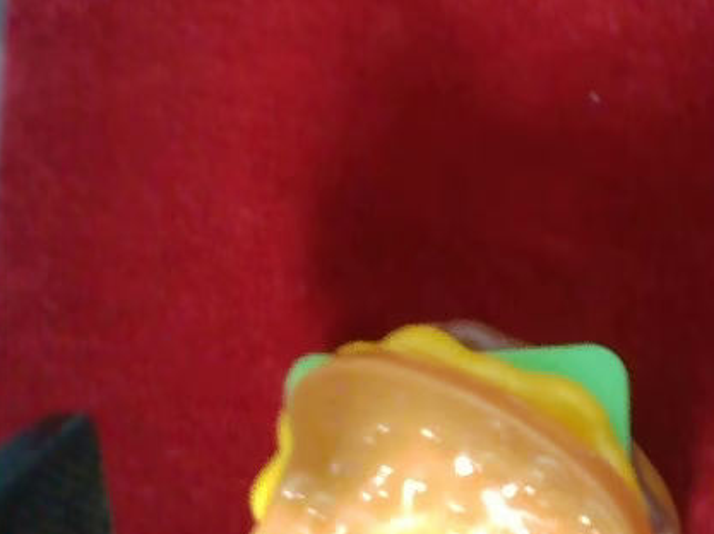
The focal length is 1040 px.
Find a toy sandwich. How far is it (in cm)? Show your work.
Pixel: (440, 478)
Endpoints: (264, 469), (632, 469)
Apparent size = 632 − 264 = 368 px
True size ≈ 5.0 cm
Depth = focal length × true size / apparent size = 1040 × 5.0 / 368 = 14.1 cm
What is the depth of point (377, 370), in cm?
13.4
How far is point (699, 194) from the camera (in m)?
0.150
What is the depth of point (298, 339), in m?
0.171
